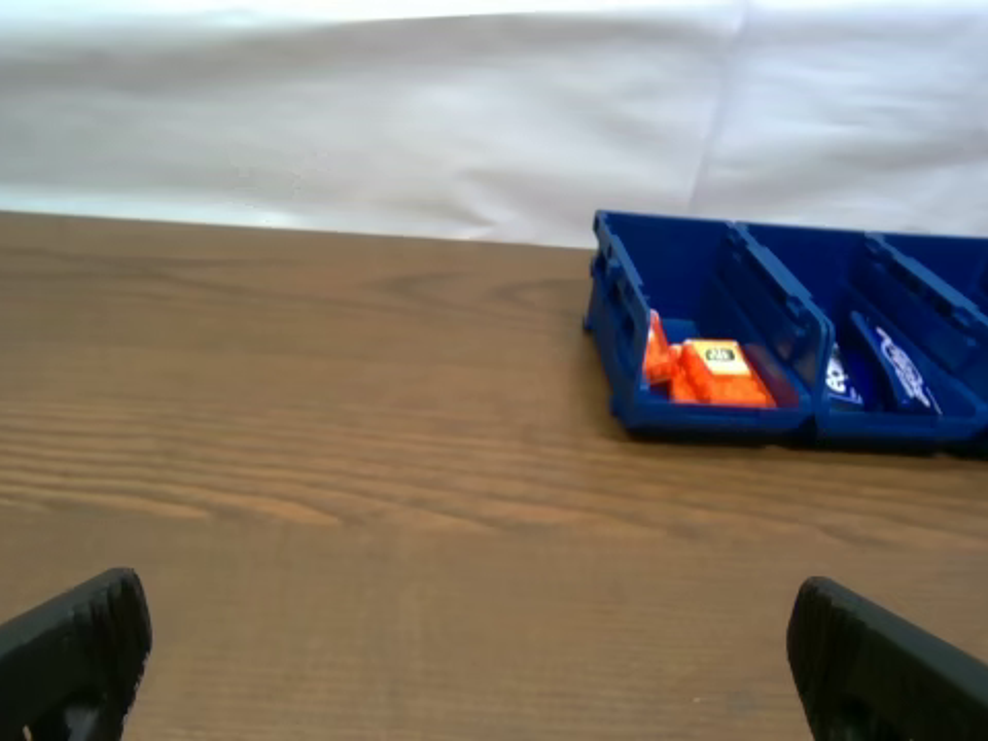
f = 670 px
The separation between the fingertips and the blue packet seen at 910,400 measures 14.9 inches.
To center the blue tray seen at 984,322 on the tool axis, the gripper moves 10.7 inches right and 2.5 inches down.
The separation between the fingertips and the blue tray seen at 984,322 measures 15.6 inches.
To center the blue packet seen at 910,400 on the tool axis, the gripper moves 9.5 inches right and 4.2 inches down.
